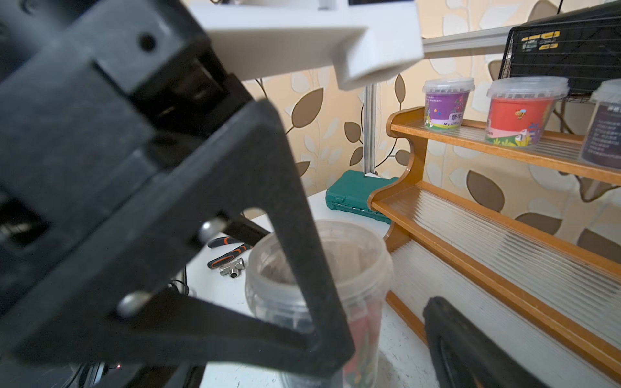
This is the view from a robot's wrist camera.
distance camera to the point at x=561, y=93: 22.9 centimetres.
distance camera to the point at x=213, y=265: 53.8 centimetres.
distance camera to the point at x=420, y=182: 47.2 centimetres.
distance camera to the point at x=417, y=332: 36.4 centimetres.
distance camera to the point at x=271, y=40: 7.6 centimetres.
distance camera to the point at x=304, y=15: 7.3 centimetres.
